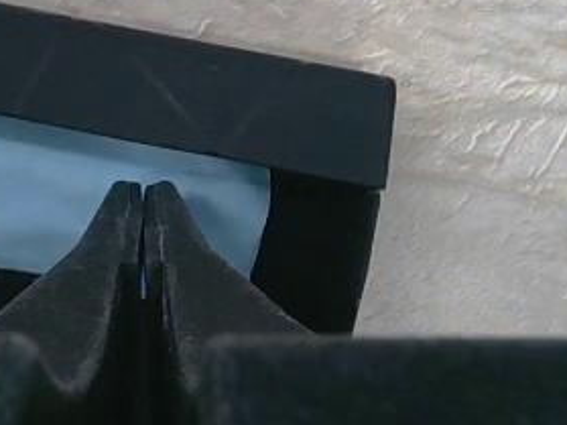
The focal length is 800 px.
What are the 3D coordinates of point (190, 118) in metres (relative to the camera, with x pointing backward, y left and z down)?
(-0.126, 0.015, -0.015)

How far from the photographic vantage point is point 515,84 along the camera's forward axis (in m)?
0.162

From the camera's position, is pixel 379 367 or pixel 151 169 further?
pixel 151 169

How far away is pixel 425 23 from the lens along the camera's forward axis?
0.158m

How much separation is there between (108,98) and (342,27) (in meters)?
0.054

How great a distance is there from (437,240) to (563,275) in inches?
1.02

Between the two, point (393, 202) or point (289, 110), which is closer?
point (289, 110)

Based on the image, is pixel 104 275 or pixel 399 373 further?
pixel 104 275

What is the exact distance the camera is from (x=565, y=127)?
16.5cm

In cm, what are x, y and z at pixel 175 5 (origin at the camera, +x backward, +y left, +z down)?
(-15.2, 2.1, -4.0)

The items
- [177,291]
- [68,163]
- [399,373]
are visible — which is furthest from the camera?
[68,163]

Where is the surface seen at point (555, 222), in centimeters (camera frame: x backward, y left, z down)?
(-16.9, -5.3, 0.1)

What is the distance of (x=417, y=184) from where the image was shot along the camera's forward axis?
6.49 inches

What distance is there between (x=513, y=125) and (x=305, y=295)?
0.055 meters

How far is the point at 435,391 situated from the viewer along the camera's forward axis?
0.035 m

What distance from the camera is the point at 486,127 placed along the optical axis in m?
0.164

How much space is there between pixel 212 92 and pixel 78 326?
57 millimetres

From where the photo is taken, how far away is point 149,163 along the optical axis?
0.150 meters

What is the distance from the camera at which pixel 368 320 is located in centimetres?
17.0

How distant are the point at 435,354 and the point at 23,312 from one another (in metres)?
0.059

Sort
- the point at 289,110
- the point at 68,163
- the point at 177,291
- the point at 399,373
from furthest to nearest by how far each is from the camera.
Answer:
1. the point at 68,163
2. the point at 289,110
3. the point at 177,291
4. the point at 399,373

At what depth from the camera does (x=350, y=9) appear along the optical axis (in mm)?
156

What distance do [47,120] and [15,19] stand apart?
0.060 ft
